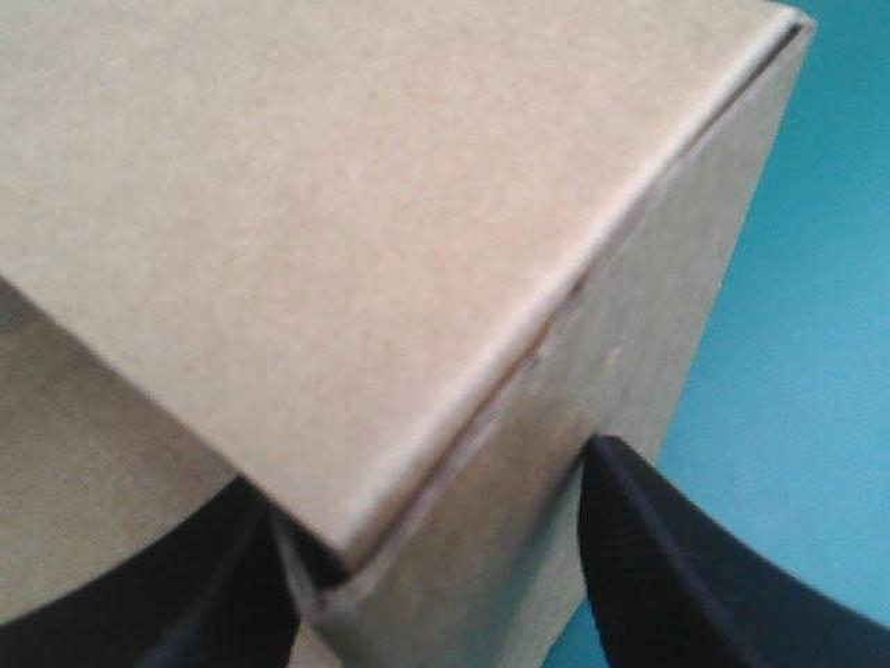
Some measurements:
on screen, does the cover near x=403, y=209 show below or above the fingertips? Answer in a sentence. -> The cover near x=403, y=209 appears above the fingertips in the shot.
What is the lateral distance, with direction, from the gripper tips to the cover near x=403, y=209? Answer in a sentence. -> The off-center distance of the cover near x=403, y=209 from the gripper centerline is 0.2 inches left.
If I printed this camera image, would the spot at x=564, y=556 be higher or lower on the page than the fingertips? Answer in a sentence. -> In the camera image, the spot at x=564, y=556 appears lower than the fingertips.
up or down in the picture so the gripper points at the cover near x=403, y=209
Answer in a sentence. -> From the wrist cam's viewpoint, getting the tool on the cover near x=403, y=209 means going up.
